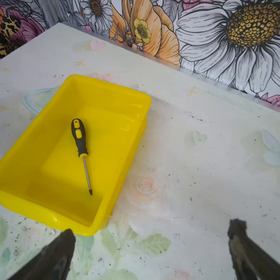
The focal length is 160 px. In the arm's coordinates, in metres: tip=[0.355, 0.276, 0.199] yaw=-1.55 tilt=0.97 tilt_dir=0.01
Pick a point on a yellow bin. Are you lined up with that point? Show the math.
Yellow bin: at (11, 169)
Going straight down, the gripper lands at: (148, 236)
Offset right in the image ≈ -0.217 m
Offset up in the image ≈ 0.090 m
Image right, in the arm's axes = (cos(yaw), sin(yaw)) = (cos(-1.55), sin(-1.55)) = (0.021, -1.000)
Image up, in the arm's axes = (-sin(yaw), cos(yaw)) = (1.000, 0.021)
Move = offset right × image right + offset up × image up = -0.217 × (0.021, -1.000) + 0.090 × (1.000, 0.021) = (0.085, 0.219) m
Goal = tip + move = (0.355, 0.276) + (0.085, 0.219) = (0.440, 0.495) m
Distance to move = √(0.085² + 0.219²) = 0.235 m
Lined up (within 0.02 m)? 0.235 ≥ 0.02, so no
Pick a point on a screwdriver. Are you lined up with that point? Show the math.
Screwdriver: at (81, 149)
Going straight down, the gripper lands at: (148, 236)
Offset right in the image ≈ -0.133 m
Offset up in the image ≈ 0.144 m
Image right, in the arm's axes = (cos(yaw), sin(yaw)) = (cos(-1.55), sin(-1.55)) = (0.021, -1.000)
Image up, in the arm's axes = (-sin(yaw), cos(yaw)) = (1.000, 0.021)
Move = offset right × image right + offset up × image up = -0.133 × (0.021, -1.000) + 0.144 × (1.000, 0.021) = (0.141, 0.136) m
Goal = tip + move = (0.355, 0.276) + (0.141, 0.136) = (0.496, 0.412) m
Distance to move = √(0.141² + 0.136²) = 0.196 m
Lined up (within 0.02 m)? 0.196 ≥ 0.02, so no
